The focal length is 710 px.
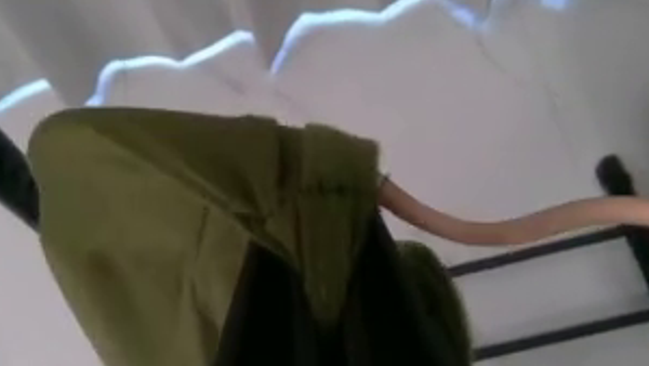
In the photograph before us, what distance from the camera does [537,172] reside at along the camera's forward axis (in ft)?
4.144

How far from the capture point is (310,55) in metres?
1.438

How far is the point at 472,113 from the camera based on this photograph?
1332 millimetres

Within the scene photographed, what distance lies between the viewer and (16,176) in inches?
21.65

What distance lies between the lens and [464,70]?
1380 mm

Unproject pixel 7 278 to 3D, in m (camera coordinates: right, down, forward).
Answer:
(-0.610, 0.184, 1.280)

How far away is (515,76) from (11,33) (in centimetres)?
93.0

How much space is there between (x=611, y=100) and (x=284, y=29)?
2.040 ft

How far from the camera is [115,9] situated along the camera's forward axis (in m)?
1.332

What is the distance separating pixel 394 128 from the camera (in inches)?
52.53

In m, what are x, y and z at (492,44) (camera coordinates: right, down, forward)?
(0.319, -0.264, 1.401)

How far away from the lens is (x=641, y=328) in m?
1.122

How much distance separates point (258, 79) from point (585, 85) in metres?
0.613

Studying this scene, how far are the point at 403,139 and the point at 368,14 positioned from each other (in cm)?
29.5

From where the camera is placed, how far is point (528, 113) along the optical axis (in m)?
1.321

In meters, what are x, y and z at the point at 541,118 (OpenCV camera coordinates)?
(0.388, -0.114, 1.312)
